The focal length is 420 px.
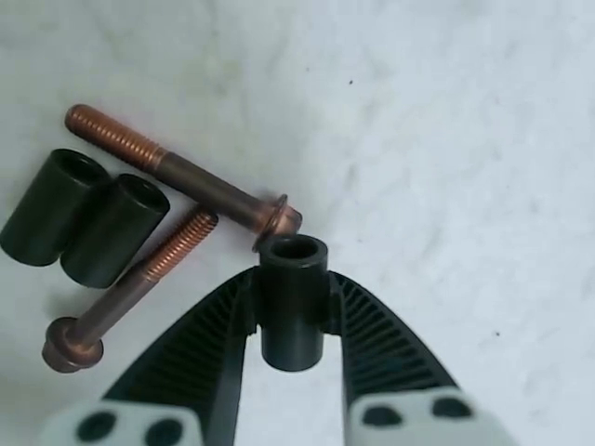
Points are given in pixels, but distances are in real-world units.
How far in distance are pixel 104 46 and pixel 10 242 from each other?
6.3 centimetres

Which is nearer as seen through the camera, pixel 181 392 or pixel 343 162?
pixel 181 392

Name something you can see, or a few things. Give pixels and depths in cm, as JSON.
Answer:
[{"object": "black sleeve", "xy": [293, 321], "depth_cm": 11.8}]

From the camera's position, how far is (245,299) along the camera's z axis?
0.114 metres

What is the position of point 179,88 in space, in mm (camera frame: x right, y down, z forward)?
(-38, -40, 125)

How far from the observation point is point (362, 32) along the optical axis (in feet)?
0.398

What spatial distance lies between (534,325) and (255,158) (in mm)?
119

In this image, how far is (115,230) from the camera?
121 millimetres

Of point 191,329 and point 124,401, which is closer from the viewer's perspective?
point 124,401

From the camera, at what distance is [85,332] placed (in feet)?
0.455

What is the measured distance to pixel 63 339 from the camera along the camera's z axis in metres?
0.138

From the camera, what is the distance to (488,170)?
136 millimetres

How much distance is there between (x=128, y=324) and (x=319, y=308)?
76mm

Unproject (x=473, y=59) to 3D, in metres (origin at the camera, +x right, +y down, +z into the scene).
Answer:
(0.049, -0.049, 0.125)

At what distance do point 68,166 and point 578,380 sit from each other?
7.77 inches

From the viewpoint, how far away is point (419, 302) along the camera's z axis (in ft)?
0.498

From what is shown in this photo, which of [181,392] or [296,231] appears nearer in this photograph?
[181,392]

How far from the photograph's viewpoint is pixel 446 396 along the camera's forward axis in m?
0.079
